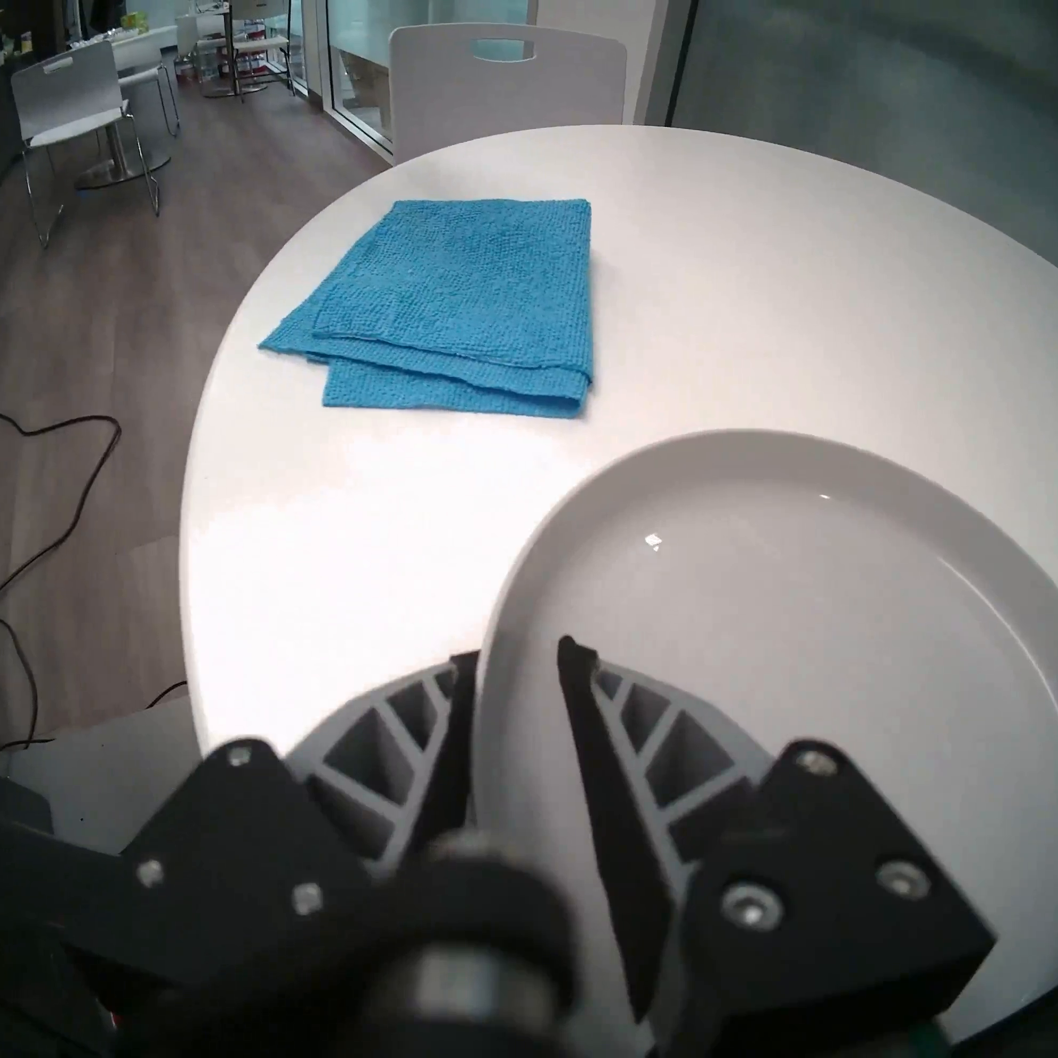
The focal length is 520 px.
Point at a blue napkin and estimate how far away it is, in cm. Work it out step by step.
Position in the image: (455, 306)
Edge pixels: (299, 306), (589, 308)
Apparent size = sqrt((589 - 299)^2 + (308 - 306)^2) = 290 px
Physical size ≈ 12.6 cm
Depth = focal length * physical size / apparent size = 520 * 12.6 / 290 = 22.6 cm
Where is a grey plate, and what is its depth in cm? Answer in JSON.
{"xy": [786, 578], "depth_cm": 14.9}
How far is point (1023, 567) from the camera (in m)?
0.142
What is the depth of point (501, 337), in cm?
20.2
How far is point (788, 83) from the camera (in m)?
0.801
